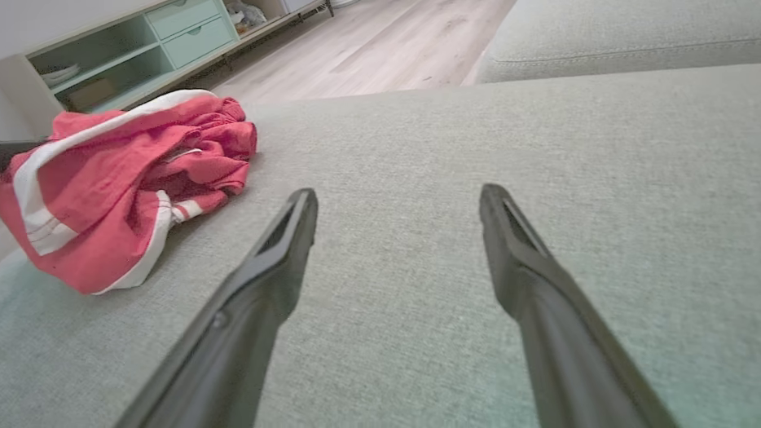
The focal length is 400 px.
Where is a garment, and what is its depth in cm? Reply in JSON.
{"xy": [140, 169], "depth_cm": 26.3}
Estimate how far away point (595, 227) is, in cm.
18.0
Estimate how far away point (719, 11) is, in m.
0.416
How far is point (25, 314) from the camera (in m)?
0.275
